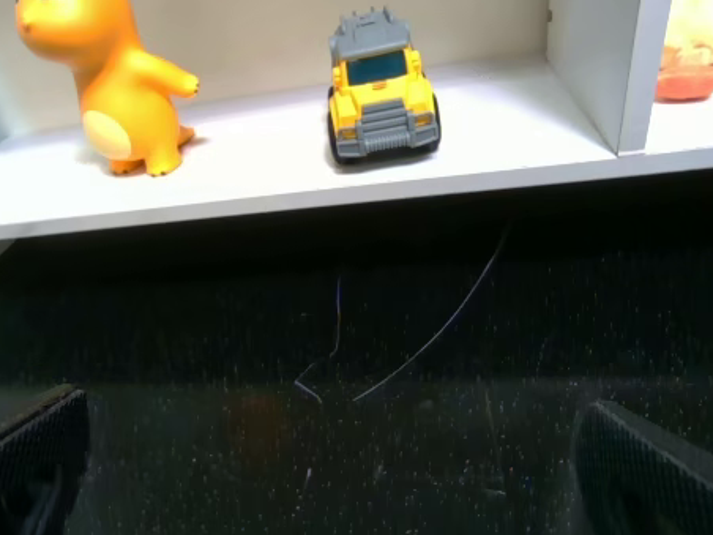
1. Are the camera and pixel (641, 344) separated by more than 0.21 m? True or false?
true
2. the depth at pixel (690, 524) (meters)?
0.073
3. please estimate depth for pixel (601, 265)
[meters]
0.344
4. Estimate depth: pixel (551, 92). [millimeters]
354
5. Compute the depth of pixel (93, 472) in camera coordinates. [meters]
0.265
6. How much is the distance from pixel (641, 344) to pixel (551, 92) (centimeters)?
17.3
